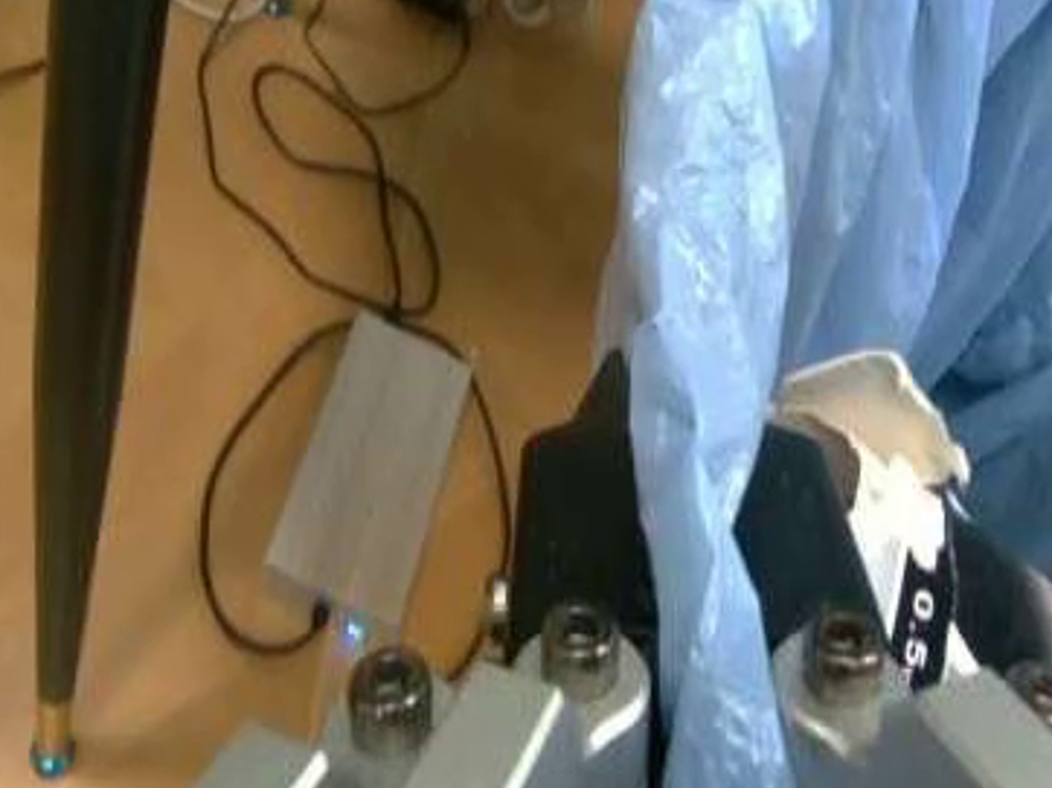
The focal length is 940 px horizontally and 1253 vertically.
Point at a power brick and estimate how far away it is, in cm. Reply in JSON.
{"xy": [370, 475], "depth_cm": 92.3}
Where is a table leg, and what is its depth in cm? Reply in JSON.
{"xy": [91, 199], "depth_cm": 42.4}
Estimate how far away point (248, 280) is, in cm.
100.6
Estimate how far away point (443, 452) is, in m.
0.966
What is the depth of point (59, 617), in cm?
61.1
